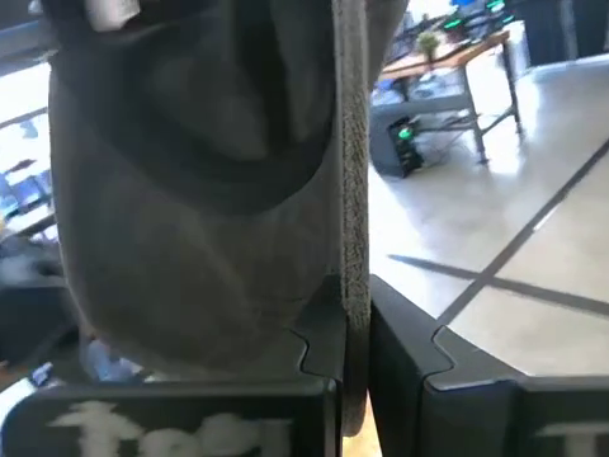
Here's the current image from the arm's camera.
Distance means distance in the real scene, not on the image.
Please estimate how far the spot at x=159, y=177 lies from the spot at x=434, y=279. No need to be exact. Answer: around 2.1 m
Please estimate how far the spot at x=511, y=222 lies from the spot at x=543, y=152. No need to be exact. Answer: around 0.9 m
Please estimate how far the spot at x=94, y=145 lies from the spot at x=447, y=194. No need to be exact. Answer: around 2.9 m
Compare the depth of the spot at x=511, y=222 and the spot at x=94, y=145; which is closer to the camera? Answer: the spot at x=94, y=145
